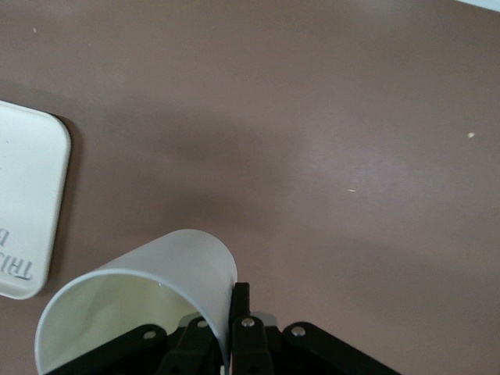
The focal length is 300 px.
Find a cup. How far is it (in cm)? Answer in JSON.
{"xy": [181, 275], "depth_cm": 11.6}
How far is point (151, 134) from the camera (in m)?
0.327
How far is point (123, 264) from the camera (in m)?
0.115
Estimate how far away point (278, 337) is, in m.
0.114
